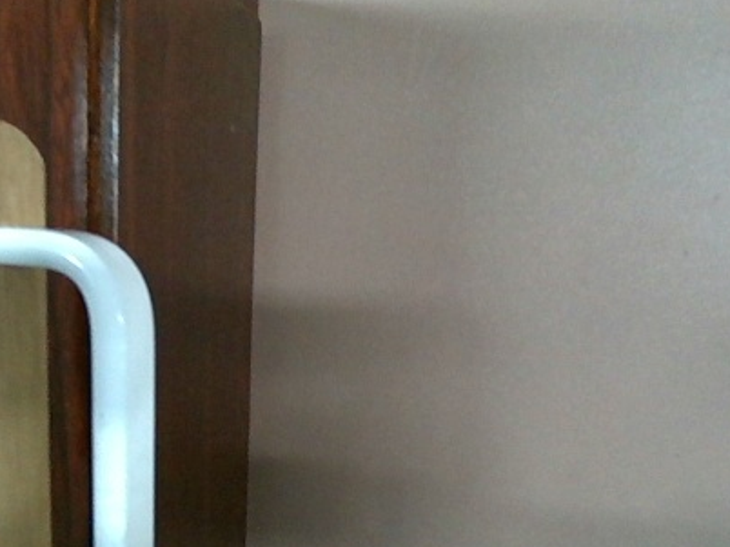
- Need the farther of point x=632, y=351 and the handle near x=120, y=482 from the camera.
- Point x=632, y=351
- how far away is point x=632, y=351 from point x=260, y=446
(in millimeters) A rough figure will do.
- Approximately 151 mm
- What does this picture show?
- A close view of a curved white bar in front of a dark brown wooden frame with a tan panel, next to a plain wall with soft shadows on it.
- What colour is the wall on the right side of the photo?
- Pale greyish beige
